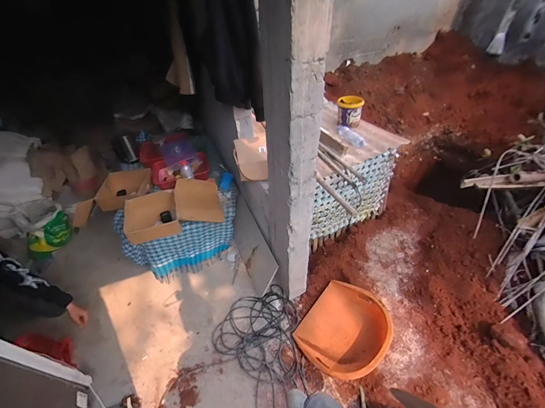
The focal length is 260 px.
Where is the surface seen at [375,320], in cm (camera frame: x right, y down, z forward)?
(49.7, 56.3, 127.2)

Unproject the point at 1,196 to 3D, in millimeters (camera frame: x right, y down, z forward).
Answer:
(-1767, -48, 1721)

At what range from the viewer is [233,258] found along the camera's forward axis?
172.6cm

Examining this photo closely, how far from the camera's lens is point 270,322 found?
1.43 metres

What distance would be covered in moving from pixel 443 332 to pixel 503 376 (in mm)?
258

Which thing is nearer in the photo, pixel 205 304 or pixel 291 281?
pixel 291 281

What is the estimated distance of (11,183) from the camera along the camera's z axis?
1.75m

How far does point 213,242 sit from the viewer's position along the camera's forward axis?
1601mm

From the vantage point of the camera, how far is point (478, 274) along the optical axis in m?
1.48

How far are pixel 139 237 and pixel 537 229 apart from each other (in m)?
2.14

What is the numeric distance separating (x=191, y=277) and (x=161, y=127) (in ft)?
4.82

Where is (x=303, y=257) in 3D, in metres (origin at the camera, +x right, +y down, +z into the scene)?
(0.148, 0.255, 1.246)

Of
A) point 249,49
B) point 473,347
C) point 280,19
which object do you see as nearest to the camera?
point 280,19

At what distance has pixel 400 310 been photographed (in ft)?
4.59

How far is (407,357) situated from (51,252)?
2236 mm

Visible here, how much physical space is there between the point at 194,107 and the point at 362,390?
2.37 meters

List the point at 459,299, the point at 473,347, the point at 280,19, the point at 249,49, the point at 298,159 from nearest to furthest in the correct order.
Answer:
the point at 280,19, the point at 298,159, the point at 249,49, the point at 473,347, the point at 459,299

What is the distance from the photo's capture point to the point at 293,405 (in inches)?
40.59

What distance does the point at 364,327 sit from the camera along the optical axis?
1289 millimetres

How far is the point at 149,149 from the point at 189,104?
799mm

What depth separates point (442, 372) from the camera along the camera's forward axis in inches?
46.66

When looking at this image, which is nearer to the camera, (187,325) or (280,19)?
(280,19)

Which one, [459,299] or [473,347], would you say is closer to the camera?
[473,347]
